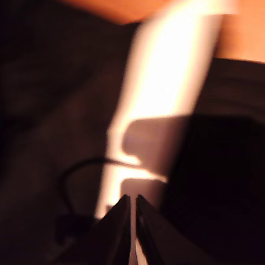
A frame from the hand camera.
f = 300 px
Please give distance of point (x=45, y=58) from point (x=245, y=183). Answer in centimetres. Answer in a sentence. The straight-line distance between point (x=45, y=58) and point (x=245, y=183) is 19.4 centimetres.
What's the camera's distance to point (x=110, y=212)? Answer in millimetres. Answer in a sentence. Point (x=110, y=212) lies at roughly 109 millimetres from the camera.
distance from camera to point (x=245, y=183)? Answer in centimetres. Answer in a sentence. The distance from the camera to point (x=245, y=183) is 19.4 centimetres.
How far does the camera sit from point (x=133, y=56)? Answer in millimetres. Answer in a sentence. The camera is separated from point (x=133, y=56) by 235 millimetres.
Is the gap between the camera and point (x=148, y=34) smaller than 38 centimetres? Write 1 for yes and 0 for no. 1
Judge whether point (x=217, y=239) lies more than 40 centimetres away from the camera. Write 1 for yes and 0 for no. 0
